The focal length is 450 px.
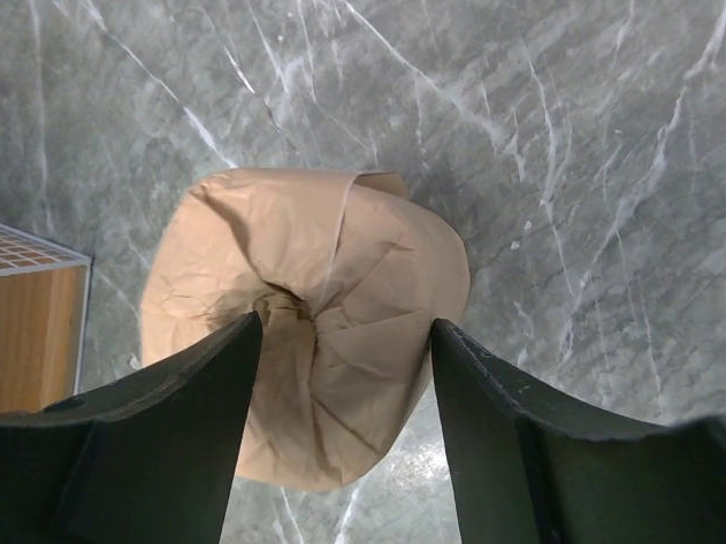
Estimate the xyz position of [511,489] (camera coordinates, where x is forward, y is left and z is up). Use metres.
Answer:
(0.071, -0.024, -0.035)

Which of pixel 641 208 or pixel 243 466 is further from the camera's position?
pixel 641 208

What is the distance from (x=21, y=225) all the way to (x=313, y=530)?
298 millimetres

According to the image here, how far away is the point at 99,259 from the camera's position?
0.306 metres

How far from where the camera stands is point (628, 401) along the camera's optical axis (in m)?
0.211

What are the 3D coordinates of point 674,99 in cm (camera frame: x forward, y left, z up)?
(19.2, -13.4, 7.4)

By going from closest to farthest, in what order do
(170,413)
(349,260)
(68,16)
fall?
(170,413) < (349,260) < (68,16)

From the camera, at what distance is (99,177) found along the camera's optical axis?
29.8cm

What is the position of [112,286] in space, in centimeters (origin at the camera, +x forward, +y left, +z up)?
(30.5, 17.1, -1.0)

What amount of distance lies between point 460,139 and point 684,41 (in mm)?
99

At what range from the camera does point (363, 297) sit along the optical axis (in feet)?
0.439

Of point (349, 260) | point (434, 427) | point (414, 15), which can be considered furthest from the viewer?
point (434, 427)

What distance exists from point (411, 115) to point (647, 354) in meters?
0.160

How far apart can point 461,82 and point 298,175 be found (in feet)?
0.404

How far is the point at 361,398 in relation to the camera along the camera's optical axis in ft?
0.444

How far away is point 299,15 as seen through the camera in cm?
24.1

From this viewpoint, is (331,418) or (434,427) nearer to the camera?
(331,418)

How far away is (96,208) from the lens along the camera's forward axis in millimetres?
302

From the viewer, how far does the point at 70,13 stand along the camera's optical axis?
29.0 cm

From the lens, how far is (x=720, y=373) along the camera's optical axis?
0.198 metres

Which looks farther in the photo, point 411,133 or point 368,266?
point 411,133

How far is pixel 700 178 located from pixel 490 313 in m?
0.107

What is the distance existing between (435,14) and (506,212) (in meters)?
0.103
